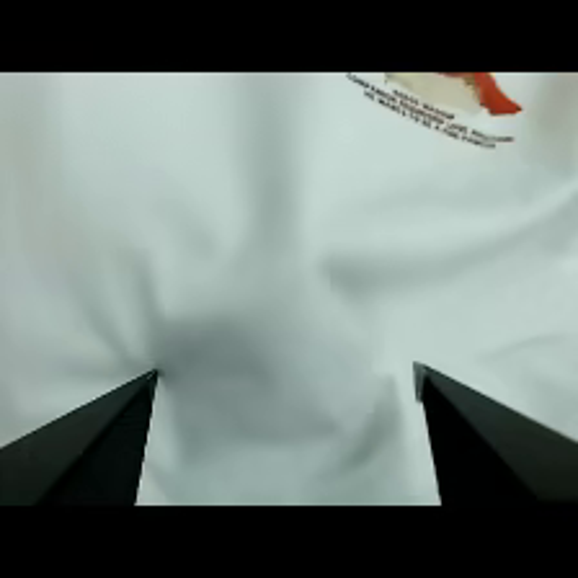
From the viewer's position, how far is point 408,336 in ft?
1.26

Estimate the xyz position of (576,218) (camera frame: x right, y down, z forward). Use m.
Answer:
(0.197, -0.052, 0.397)

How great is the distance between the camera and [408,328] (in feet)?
1.26

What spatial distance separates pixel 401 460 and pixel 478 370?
0.08 meters

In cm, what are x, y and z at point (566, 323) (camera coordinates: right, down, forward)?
(19.4, 1.6, 40.5)

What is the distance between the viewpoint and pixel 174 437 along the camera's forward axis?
36.4 cm

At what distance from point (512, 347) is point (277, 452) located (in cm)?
16.6

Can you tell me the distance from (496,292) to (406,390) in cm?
8.8

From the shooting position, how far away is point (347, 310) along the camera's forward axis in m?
0.38

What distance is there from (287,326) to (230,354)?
0.04 metres

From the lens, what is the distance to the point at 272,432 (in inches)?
14.63

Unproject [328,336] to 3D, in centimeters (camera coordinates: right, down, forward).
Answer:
(3.6, 2.3, 37.6)

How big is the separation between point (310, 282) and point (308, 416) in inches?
3.19

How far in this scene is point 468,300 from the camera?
0.39m

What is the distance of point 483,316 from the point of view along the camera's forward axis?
0.40 m

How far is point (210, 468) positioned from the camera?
14.44 inches

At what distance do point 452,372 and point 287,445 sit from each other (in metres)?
0.11

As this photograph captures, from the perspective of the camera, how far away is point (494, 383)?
0.40m
